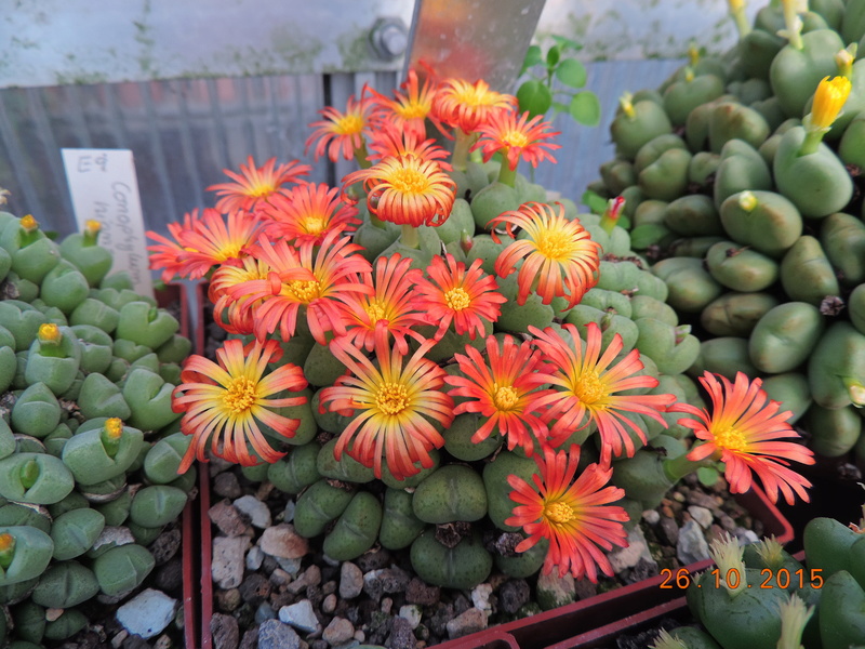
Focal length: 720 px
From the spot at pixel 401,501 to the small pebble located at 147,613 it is 51 millimeters.
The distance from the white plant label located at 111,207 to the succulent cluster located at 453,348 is 99 millimeters.
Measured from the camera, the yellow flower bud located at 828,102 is 142 millimeters away.
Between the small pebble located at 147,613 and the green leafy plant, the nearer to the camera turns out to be the small pebble.
